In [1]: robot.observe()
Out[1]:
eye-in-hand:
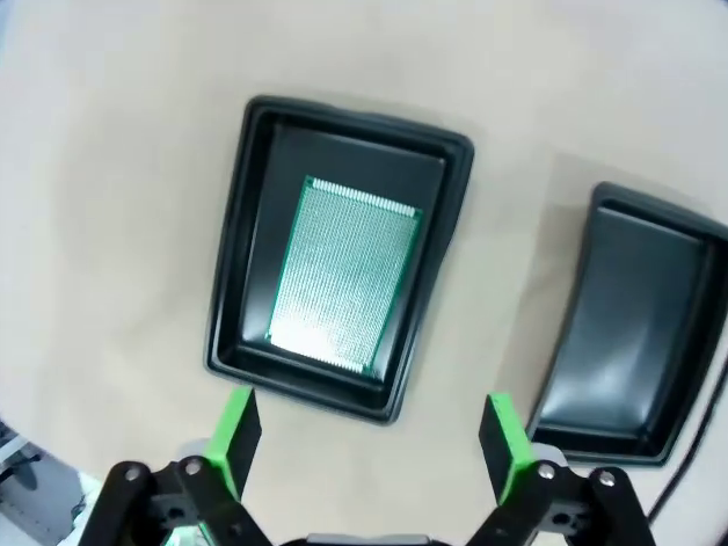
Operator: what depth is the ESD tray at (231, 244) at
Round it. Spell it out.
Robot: Twenty-five centimetres.
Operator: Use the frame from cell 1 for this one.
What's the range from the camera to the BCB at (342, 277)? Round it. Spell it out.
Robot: Twenty-eight centimetres.
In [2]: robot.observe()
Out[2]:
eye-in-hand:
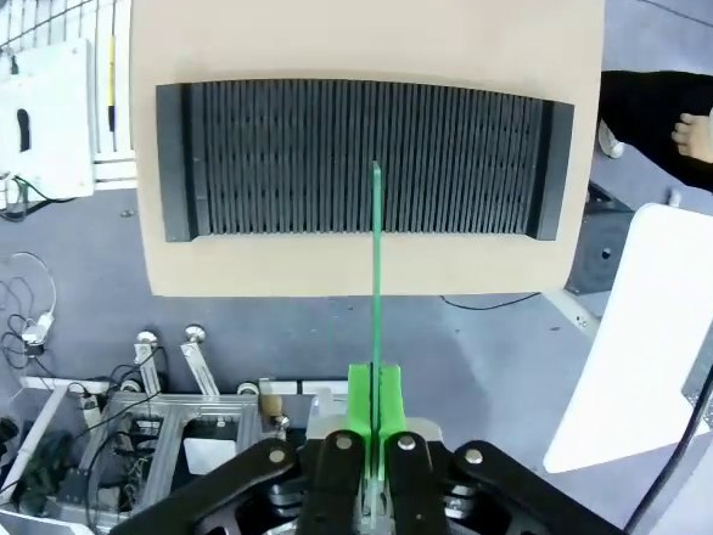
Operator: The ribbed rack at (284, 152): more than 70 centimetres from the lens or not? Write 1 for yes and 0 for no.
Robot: 0
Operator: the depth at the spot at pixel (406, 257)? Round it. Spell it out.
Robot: Fifty-six centimetres.
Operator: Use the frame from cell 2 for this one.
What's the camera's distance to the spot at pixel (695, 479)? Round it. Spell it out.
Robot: Two hundred fifty-seven centimetres.
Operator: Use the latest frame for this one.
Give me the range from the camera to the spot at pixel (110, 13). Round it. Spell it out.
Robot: Forty-nine centimetres.
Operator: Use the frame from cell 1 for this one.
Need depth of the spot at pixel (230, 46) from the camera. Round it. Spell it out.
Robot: Twenty-six centimetres.
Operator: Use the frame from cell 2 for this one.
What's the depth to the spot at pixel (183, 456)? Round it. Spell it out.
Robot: One hundred forty-two centimetres.
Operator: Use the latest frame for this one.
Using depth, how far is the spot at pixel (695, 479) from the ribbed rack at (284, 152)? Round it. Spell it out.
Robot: Four hundred twelve centimetres.
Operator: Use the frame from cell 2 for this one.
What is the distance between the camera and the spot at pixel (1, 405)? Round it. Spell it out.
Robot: One hundred fifty-seven centimetres.
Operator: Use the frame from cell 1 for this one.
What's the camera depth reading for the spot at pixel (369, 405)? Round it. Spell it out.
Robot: Twenty-seven centimetres.
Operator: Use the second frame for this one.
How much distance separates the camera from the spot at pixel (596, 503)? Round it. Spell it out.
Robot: Two hundred forty-one centimetres.
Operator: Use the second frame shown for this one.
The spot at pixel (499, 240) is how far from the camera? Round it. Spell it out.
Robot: Fifty-six centimetres.
